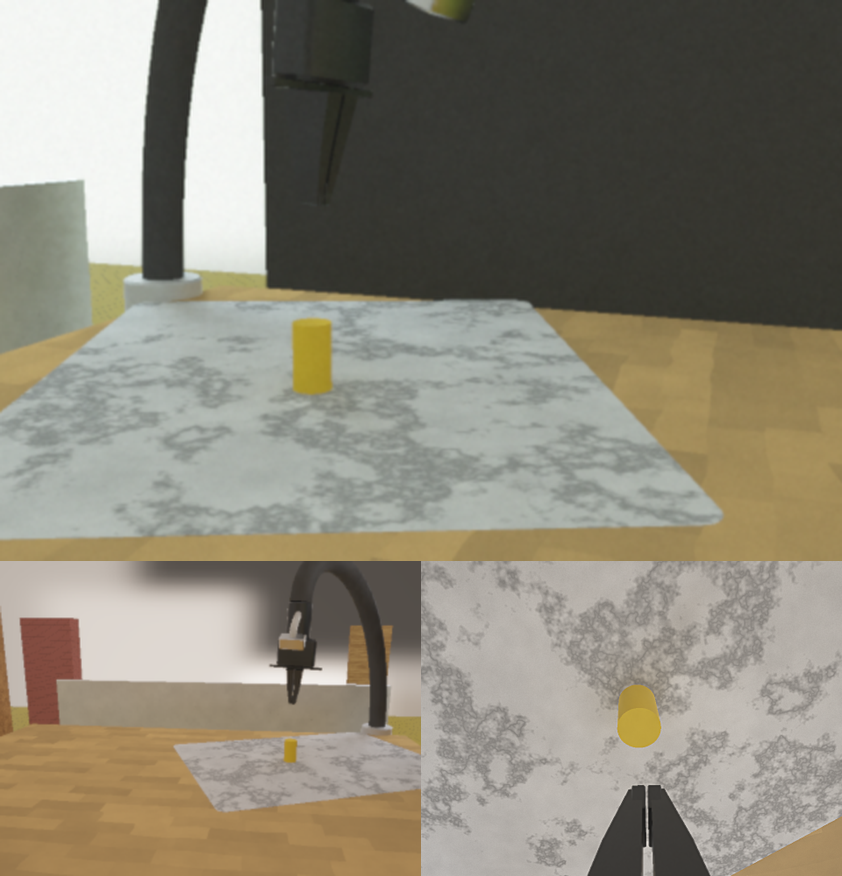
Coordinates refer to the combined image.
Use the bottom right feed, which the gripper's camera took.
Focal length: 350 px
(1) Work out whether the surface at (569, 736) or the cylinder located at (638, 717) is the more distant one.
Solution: the surface at (569, 736)
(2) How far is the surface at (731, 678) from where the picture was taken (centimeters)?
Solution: 28.4 centimeters, roughly.
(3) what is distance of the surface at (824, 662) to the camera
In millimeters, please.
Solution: 280 millimeters or so.
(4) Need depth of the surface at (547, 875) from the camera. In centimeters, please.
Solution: The depth is 36.2 centimeters.
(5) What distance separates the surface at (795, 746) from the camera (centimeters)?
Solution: 30.9 centimeters from the camera.
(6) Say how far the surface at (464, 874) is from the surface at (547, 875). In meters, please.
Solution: About 0.082 meters, straight-line.
